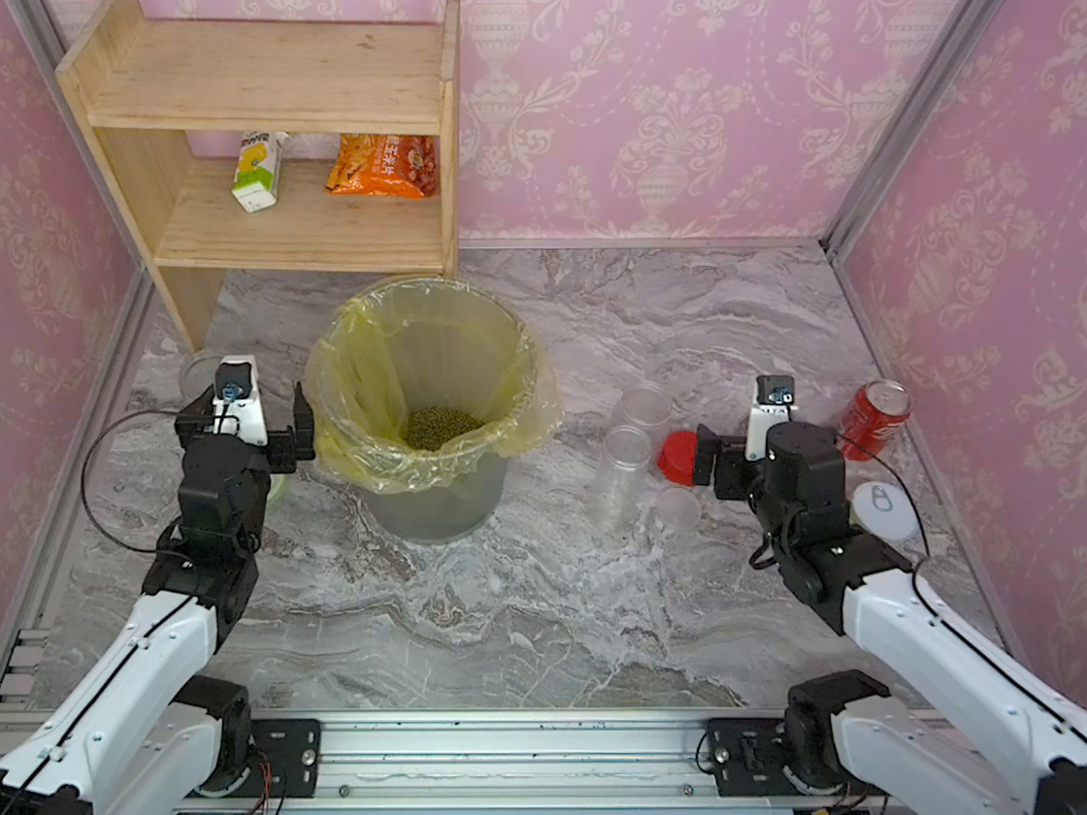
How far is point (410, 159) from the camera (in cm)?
98.4
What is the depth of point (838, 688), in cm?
67.1
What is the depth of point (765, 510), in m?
0.705
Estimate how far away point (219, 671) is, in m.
0.815
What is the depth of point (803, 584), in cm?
62.3
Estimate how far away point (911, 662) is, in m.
0.534
